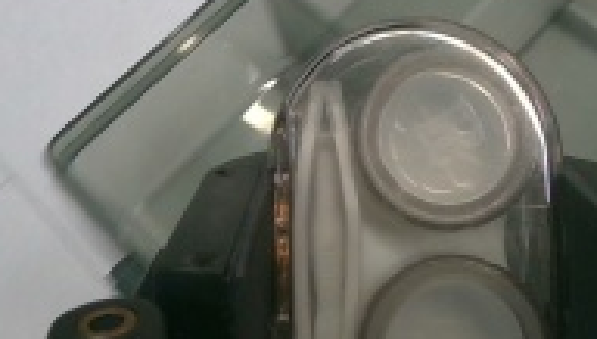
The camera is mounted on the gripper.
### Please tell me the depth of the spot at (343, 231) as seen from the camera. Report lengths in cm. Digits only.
8.2

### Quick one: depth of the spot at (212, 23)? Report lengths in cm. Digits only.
16.0

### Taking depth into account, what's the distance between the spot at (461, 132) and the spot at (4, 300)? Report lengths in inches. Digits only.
5.8

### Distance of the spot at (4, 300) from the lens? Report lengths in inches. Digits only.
7.3

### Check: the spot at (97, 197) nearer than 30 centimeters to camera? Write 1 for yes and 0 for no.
1

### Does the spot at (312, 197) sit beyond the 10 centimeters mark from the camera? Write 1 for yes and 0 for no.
0

